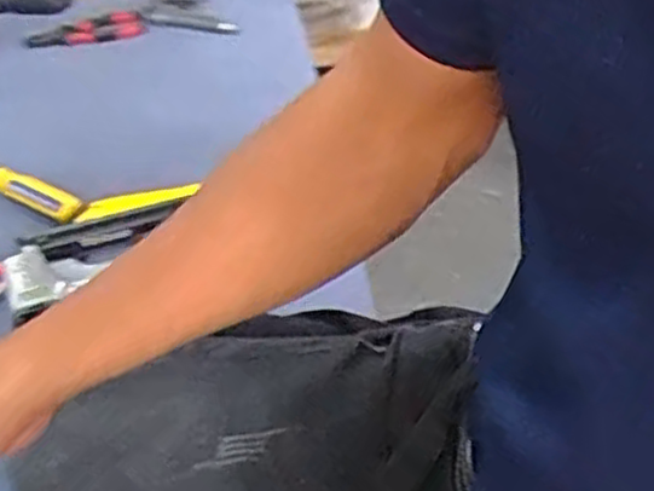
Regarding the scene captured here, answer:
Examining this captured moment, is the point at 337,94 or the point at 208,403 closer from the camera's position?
the point at 337,94

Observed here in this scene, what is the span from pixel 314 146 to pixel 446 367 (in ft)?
0.571

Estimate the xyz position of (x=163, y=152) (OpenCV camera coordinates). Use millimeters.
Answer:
(-209, -119, 1117)

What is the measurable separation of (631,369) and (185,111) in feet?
2.966

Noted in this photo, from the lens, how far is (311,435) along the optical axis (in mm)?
515

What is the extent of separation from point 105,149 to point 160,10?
0.682 ft

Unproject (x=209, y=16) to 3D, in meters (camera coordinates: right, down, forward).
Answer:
(-0.154, -0.302, 1.152)

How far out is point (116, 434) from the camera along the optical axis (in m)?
0.534

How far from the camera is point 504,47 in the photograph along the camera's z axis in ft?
1.116

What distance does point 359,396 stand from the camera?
52.3 cm

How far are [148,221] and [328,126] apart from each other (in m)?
0.452

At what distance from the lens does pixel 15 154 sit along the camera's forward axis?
39.84 inches

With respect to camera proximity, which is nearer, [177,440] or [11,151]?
[177,440]

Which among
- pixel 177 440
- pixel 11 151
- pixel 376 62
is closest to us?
pixel 376 62

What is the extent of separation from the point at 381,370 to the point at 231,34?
741 millimetres

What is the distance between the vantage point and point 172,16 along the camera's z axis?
3.744 feet

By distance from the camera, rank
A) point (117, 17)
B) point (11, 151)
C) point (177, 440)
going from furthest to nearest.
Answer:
point (117, 17)
point (11, 151)
point (177, 440)

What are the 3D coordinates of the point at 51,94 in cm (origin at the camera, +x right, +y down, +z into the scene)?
(-33.7, -18.4, 105.7)

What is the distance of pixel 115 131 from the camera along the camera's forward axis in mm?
1075

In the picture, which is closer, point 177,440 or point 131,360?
point 131,360

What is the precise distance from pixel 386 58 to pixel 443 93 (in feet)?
0.101

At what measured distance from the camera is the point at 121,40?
1.097m

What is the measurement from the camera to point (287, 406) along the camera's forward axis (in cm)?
52.5
